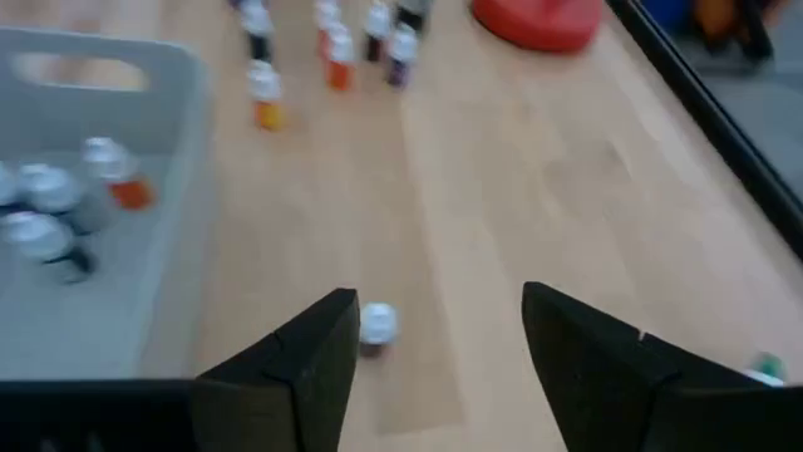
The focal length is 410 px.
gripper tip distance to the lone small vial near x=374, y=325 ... 0.08 meters
